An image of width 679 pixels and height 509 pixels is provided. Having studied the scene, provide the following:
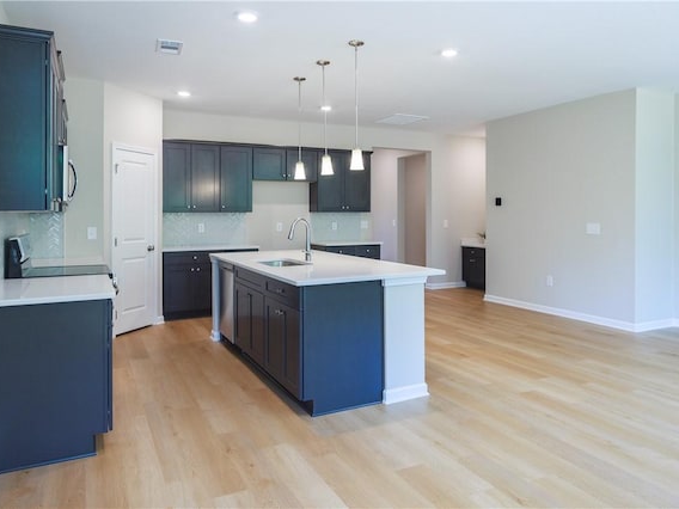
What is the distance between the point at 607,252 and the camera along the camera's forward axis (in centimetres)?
583

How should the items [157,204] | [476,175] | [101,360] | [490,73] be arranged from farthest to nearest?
[476,175] > [157,204] > [490,73] > [101,360]

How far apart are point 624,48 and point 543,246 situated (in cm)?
290

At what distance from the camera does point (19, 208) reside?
2.61 metres

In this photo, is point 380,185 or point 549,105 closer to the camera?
point 549,105

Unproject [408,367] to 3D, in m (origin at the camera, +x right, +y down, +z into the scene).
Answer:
(0.47, 0.78, 3.55)

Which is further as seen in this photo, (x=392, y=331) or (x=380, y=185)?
(x=380, y=185)

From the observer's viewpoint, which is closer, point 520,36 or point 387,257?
point 520,36

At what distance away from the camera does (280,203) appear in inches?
293

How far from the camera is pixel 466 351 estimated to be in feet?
15.6

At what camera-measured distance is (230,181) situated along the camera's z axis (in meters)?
6.75

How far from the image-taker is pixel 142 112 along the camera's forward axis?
18.9 feet

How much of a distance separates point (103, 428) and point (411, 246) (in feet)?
26.0

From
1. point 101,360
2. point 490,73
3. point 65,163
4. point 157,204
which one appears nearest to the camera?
point 101,360

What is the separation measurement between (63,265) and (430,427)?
3.18 m

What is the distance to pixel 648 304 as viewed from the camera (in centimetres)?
569

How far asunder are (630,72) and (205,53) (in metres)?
3.97

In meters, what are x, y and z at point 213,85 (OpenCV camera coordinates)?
(-1.32, -1.76, 5.34)

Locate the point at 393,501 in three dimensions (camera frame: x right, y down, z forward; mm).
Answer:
(236, 1072, 2228)

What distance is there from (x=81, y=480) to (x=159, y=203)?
13.5ft

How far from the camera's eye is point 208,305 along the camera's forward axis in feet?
21.0

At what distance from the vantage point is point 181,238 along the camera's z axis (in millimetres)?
6724

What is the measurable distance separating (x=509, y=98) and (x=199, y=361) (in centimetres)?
448
